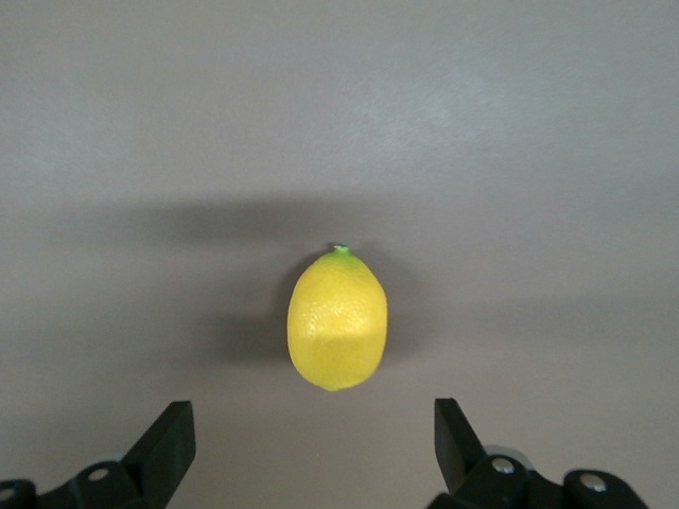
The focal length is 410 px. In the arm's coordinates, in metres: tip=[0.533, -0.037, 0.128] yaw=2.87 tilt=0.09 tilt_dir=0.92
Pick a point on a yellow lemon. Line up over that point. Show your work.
Yellow lemon: pixel (337, 320)
Going straight down, the gripper lands at: (324, 343)
Error right in the image: about 0.007 m
Error up in the image: about 0.013 m
Image right, in the arm's axes = (cos(yaw), sin(yaw)) = (cos(2.87), sin(2.87)) = (-0.963, 0.268)
Image up, in the arm's axes = (-sin(yaw), cos(yaw)) = (-0.268, -0.963)
Move = error right * image right + error up * image up = 0.007 * (-0.963, 0.268) + 0.013 * (-0.268, -0.963) = (-0.010, -0.011) m
Target = tip + move = (0.533, -0.037) + (-0.010, -0.011) = (0.523, -0.048) m
Length of the move = sqrt((-0.010)^2 + (-0.011)^2) = 0.015 m
Already lined up (within 0.02 m)? 0.015 < 0.02, so yes
